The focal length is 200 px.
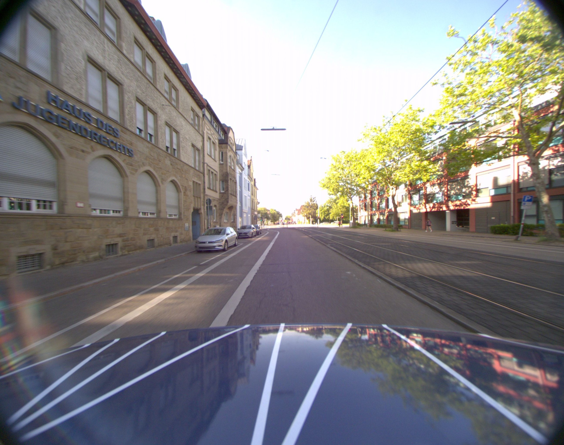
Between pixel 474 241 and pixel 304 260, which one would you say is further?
pixel 474 241

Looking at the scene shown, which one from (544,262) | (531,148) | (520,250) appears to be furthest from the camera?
(531,148)

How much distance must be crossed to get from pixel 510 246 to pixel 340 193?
37.5 metres

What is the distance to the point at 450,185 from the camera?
24.7 m

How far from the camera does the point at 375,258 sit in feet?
25.1

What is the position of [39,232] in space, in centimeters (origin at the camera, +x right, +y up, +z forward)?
(-801, -26, 652)

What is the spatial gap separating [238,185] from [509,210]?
1291 inches

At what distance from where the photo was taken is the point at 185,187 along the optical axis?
16108mm

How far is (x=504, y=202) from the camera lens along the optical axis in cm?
1867

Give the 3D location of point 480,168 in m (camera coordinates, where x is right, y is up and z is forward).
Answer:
(20.69, 5.92, 20.74)

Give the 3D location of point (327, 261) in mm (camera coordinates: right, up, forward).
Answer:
(1797, -1490, 8043)

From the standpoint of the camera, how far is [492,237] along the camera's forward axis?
15.8m

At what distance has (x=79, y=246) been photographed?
25.5 feet

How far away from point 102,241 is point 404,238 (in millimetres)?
19270

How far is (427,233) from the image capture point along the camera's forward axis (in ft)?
72.6

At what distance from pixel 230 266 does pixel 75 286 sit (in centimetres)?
447

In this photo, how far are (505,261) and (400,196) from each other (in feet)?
105

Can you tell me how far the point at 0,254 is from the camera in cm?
563

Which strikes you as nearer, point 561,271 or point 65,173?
point 561,271

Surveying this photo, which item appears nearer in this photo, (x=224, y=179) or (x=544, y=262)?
(x=544, y=262)

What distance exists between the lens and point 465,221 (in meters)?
30.2

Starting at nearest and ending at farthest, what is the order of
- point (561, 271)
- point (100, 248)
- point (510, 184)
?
point (561, 271), point (100, 248), point (510, 184)

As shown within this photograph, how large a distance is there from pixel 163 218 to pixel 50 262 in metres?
6.59
